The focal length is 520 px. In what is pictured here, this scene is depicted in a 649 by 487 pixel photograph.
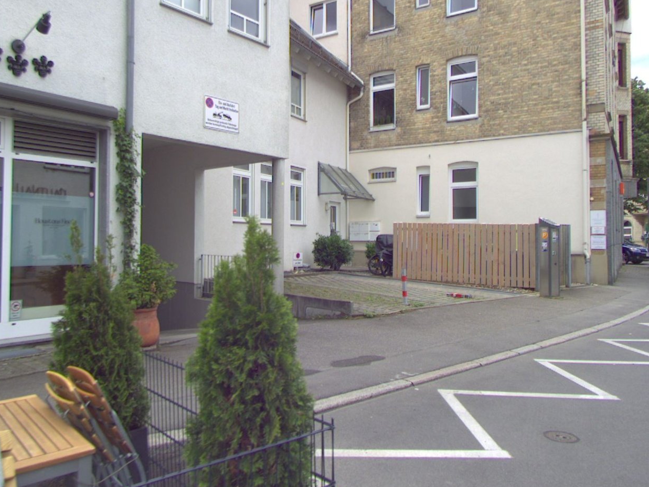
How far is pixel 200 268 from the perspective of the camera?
11337 millimetres

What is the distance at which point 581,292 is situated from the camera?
42.2 ft

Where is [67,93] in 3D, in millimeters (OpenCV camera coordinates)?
(-3339, -1872, 6413)

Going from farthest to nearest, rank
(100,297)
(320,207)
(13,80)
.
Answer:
(320,207) > (100,297) > (13,80)

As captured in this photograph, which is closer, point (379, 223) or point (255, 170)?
point (255, 170)

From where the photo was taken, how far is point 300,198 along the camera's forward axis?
16.5m

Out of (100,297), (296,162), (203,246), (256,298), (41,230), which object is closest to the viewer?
(41,230)

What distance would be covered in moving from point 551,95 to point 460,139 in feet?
9.18

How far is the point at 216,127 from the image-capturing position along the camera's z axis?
8403mm

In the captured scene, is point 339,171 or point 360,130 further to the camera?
point 360,130

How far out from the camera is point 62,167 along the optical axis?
7.05m

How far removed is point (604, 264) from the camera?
15.4 meters

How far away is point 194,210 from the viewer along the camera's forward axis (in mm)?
11254

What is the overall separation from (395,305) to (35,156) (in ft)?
20.7

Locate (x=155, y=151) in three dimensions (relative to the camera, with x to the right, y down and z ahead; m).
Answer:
(-4.08, -2.13, 12.15)

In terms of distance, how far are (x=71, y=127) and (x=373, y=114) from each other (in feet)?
44.6

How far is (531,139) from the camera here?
16.3m

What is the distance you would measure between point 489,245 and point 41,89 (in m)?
10.9

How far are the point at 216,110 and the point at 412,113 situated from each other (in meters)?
11.0

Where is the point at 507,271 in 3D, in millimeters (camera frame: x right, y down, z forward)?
(4456, 653, 13391)

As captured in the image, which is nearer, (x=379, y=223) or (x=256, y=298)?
(x=256, y=298)

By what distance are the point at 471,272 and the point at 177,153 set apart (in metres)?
7.88

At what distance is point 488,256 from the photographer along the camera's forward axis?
1363 centimetres
